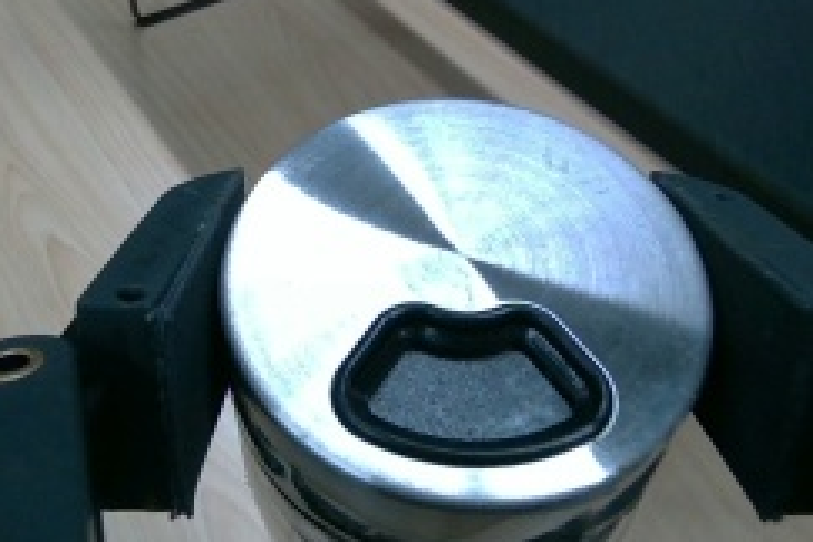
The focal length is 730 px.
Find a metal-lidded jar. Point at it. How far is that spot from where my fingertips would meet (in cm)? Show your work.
Where the fingertips would meet: pixel (437, 216), depth: about 11.2 cm
Metal-lidded jar: pixel (466, 306), depth: about 8.1 cm
Forward = object depth - fingertip depth = 8.1 - 11.2 = -3.1 cm
Right of the fingertips: about 0.1 cm
Down from the fingertips: about 0.8 cm
Straight-line distance = sqrt(forward^2 + right^2 + down^2) = sqrt((-3.1)^2 + 0.1^2 + 0.8^2) = 3.2 cm
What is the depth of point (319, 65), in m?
0.524
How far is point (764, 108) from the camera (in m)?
0.199
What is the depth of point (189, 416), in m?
0.078
